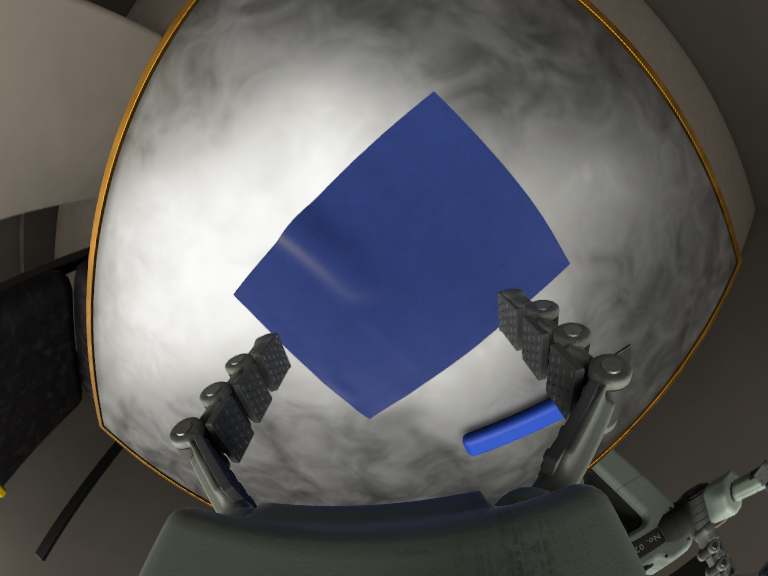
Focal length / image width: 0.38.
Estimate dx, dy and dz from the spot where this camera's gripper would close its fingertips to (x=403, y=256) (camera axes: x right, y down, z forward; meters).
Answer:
(0.013, -0.047, 0.069)

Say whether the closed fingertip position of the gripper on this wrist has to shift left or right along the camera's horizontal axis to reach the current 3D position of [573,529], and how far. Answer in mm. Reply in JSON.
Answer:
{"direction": "right", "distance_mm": 24}

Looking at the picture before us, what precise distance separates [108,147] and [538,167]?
1.626 meters

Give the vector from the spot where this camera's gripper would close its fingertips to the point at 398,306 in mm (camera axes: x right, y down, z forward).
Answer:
(9, -8, 82)

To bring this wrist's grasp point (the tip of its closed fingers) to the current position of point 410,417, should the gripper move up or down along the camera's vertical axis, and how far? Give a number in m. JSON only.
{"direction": "down", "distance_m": 0.107}

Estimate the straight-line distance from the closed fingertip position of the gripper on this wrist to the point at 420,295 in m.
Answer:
0.085

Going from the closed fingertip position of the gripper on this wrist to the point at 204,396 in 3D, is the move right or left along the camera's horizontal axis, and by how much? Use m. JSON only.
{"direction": "left", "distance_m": 0.076}

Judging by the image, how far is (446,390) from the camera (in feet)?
0.851

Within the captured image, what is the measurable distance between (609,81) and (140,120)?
436 mm

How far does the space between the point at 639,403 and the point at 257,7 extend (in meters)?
0.630

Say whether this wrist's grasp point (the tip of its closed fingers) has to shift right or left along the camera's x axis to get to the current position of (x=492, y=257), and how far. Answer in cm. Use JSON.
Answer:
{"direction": "right", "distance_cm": 8.2}

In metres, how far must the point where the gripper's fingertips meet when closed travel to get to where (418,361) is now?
0.111

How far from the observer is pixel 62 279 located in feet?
1.650

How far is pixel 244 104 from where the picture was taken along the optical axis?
17.8 centimetres

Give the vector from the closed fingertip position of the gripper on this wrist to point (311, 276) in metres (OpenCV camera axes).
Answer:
(-0.059, -0.032, 0.075)

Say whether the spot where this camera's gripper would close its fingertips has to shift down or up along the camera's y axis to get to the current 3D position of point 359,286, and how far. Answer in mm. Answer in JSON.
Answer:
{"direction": "up", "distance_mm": 24}

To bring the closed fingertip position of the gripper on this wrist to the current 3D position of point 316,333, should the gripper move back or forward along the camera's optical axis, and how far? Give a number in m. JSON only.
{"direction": "forward", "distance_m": 0.092}

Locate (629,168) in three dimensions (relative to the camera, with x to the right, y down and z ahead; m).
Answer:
(0.225, -0.109, 0.183)

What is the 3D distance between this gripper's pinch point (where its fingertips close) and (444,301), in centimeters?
9.3

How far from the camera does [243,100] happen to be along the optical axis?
6.97 inches
